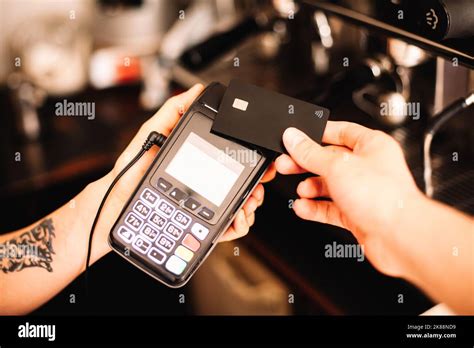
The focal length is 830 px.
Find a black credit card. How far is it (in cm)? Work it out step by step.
Pixel: (266, 116)
Edges: (218, 111), (325, 123)
Span in pixels = √((325 − 218)² + (123 − 111)²) = 108 px
Actual span ≈ 8.8 cm
Depth = focal length × actual span / span in pixels = 830 × 8.8 / 108 = 67.6 cm
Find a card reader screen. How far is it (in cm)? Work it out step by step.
Pixel: (205, 169)
Edges: (177, 151), (232, 185)
Span in pixels = √((232 − 177)² + (185 − 151)²) = 65 px
Actual span ≈ 5.4 cm
Depth = focal length × actual span / span in pixels = 830 × 5.4 / 65 = 69.0 cm
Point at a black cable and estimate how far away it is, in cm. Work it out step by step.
Pixel: (142, 151)
Edges: (86, 289), (154, 131)
Span in pixels = √((154 − 86)² + (289 − 131)²) = 172 px
Actual span ≈ 14.6 cm
Depth = focal length × actual span / span in pixels = 830 × 14.6 / 172 = 70.5 cm
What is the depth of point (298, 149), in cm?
65.8
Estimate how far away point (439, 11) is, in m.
0.671
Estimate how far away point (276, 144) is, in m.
0.668
